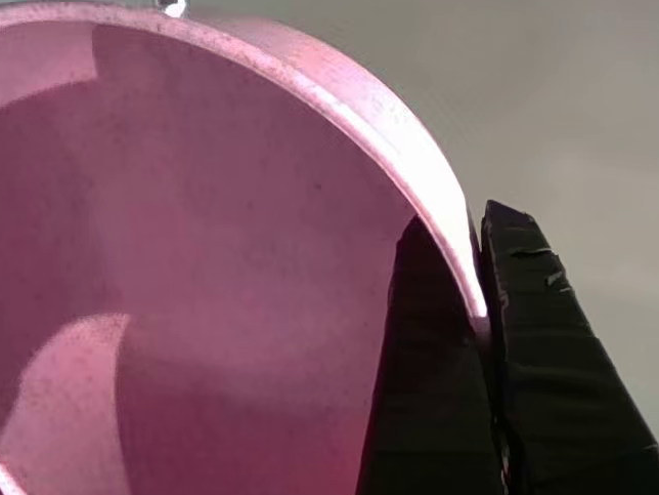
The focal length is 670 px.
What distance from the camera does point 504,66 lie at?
228 millimetres

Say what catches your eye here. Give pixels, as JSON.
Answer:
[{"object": "pink bowl", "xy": [123, 296]}]

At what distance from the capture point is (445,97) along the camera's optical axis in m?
0.243

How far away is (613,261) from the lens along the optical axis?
0.251m

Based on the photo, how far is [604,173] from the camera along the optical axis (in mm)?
233

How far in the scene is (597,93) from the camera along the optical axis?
0.219m

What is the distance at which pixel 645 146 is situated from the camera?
0.221 metres

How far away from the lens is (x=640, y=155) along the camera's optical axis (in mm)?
224

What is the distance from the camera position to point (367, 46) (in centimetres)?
24.6

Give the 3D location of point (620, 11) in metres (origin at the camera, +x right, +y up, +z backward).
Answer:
(0.091, 0.075, -0.202)
